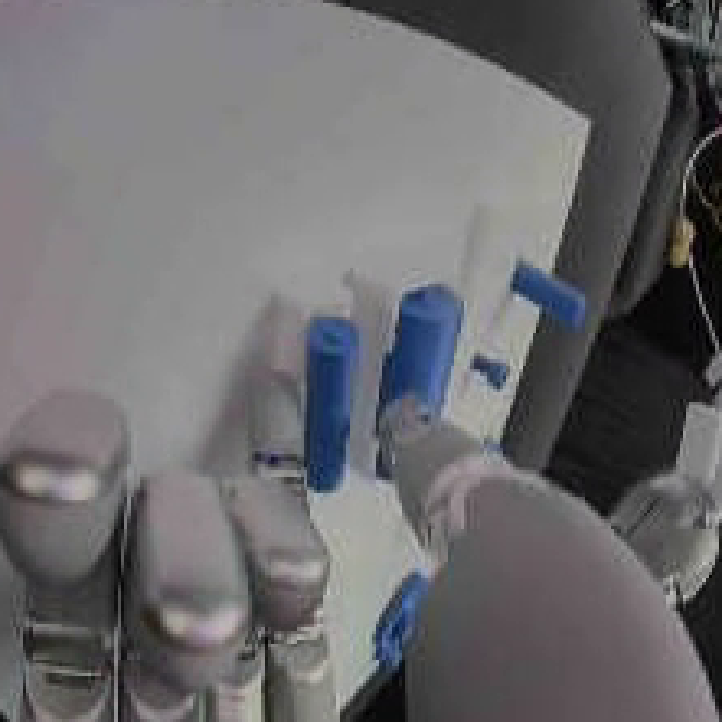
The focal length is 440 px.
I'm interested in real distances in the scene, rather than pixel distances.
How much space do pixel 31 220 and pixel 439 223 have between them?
145mm

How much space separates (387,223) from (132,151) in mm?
91

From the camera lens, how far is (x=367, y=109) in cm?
13.3

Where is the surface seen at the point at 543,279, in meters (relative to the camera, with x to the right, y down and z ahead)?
(0.099, -0.040, 0.235)

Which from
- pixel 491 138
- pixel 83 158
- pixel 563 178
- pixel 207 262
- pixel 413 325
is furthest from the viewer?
pixel 563 178

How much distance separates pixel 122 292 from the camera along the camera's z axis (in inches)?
3.62

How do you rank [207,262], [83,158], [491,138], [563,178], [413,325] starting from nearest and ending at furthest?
[83,158]
[207,262]
[413,325]
[491,138]
[563,178]

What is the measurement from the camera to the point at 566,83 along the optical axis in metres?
0.242

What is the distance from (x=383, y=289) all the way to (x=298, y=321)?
0.150 ft

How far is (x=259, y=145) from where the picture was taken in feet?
0.360

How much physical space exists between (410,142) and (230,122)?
0.071 metres

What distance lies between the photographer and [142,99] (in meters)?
0.083

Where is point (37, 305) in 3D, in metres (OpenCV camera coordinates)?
(-0.065, -0.013, 0.077)

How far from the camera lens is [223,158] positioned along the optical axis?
103 millimetres

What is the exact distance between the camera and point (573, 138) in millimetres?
267

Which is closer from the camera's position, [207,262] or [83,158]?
[83,158]

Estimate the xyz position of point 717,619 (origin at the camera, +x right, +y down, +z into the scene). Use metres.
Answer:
(1.165, 0.559, 1.026)

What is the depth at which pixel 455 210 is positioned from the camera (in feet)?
0.610

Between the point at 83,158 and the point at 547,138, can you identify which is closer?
the point at 83,158

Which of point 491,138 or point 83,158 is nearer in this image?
point 83,158

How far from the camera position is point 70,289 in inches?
3.22

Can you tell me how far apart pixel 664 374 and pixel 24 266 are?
8.169 feet

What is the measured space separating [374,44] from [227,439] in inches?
4.21
